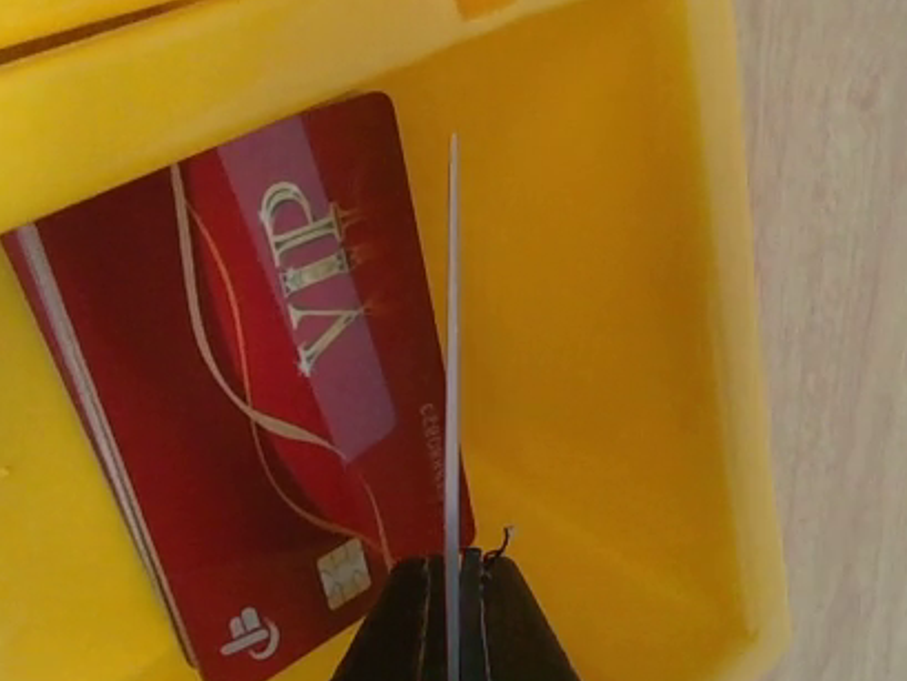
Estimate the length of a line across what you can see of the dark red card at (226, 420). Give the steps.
True size ≈ 5.2 cm
Edges: (110, 471), (433, 330)
Size in pixels = sqrt((433 - 110)^2 + (471 - 330)^2) = 352 px
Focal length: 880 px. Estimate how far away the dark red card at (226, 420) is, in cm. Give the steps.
Depth = focal length * true size / size in pixels = 880 * 5.2 / 352 = 13.0 cm
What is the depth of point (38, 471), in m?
0.139
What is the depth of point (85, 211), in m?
0.105
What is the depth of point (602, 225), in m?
0.116
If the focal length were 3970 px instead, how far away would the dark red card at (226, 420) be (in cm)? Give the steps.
Depth = focal length * true size / size in pixels = 3970 * 5.2 / 352 = 58.6 cm
